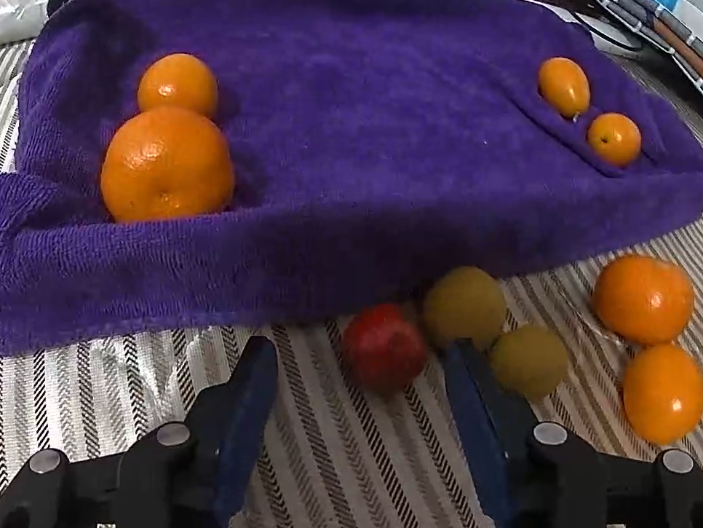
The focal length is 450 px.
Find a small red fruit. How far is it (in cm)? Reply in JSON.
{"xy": [386, 355], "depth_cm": 11.5}
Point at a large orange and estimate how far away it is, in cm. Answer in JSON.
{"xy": [167, 164], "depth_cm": 11.4}
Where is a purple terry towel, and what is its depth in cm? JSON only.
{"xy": [397, 148], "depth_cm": 19.0}
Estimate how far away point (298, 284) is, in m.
0.122
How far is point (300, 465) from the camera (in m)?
0.107
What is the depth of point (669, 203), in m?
0.180
